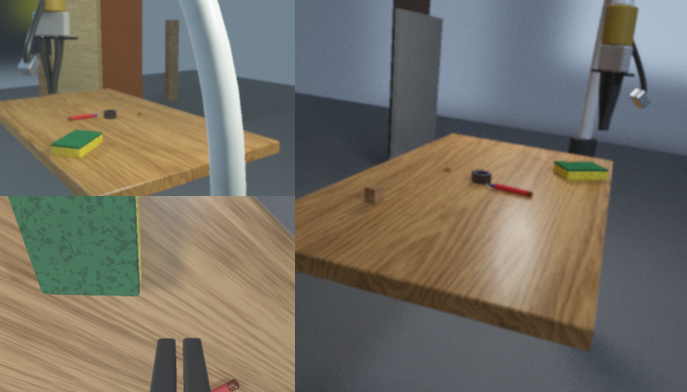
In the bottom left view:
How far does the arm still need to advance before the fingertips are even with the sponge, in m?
0.099
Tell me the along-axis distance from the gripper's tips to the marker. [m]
0.109
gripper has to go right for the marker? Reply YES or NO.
YES.
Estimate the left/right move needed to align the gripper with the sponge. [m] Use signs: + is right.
-0.059
